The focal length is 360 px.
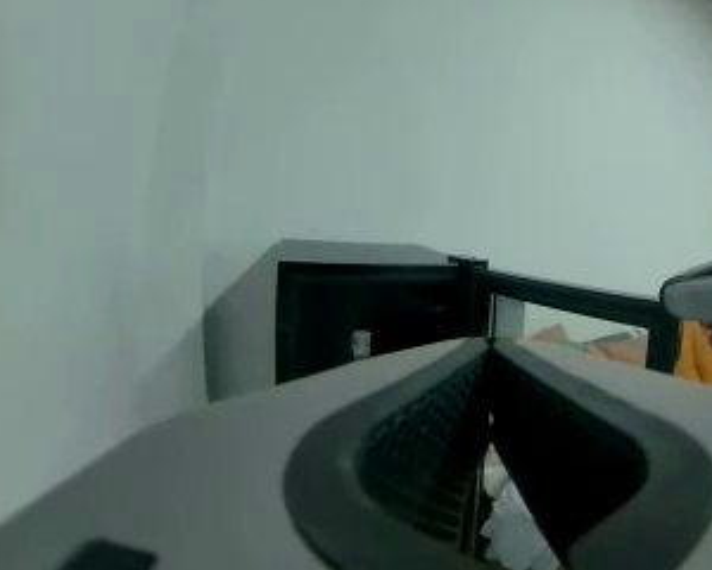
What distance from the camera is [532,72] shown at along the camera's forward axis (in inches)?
38.19

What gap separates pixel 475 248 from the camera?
108.6cm

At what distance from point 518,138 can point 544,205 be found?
25.7 cm

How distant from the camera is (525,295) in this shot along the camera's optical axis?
22.81 inches

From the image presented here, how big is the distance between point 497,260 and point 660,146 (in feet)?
3.427

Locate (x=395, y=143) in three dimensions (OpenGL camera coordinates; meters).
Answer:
(0.097, 0.393, -0.965)

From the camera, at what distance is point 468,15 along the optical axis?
0.889 metres

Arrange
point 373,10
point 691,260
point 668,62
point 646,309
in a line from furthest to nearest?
point 691,260 → point 668,62 → point 373,10 → point 646,309

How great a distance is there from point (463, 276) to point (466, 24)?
2.729 ft

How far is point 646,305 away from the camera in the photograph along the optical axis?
386mm

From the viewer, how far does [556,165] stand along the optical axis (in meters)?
1.068

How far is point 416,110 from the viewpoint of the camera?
3.110ft

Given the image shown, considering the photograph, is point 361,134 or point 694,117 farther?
point 694,117

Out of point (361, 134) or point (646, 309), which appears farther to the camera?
point (361, 134)

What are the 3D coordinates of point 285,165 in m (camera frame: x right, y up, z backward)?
(-0.192, 0.299, -0.930)

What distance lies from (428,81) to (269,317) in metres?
0.801

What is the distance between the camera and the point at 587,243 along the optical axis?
1168 mm

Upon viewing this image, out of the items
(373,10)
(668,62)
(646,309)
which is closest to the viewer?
(646,309)

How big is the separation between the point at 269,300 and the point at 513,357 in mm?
952

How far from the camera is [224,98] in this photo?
851 mm

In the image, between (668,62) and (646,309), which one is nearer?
(646,309)

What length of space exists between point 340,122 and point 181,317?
628mm

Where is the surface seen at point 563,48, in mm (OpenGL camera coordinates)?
(731, 851, -961)
